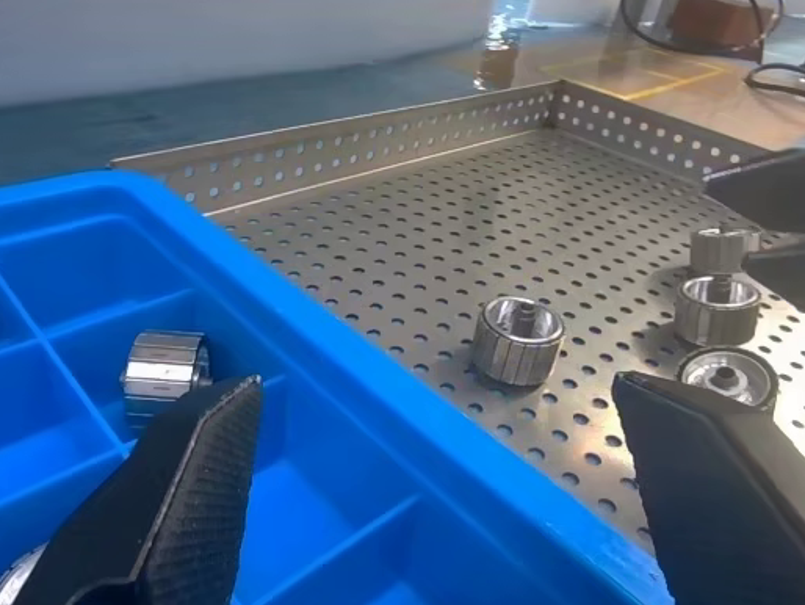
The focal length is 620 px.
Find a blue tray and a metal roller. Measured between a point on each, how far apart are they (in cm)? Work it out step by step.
Blue tray: at (420, 577), depth ≈ 16.2 cm
Metal roller: at (520, 334), depth ≈ 27.1 cm
Gap across the image ≈ 8.4 cm
Depth gap = 27.1 - 16.2 = 10.9 cm
Total distance = sqrt(gap across the image^2 + depth gap^2) = sqrt(8.4^2 + 10.9^2) = 13.8 cm
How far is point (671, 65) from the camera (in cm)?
85.8
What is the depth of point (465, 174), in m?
0.466
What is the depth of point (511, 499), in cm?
13.1
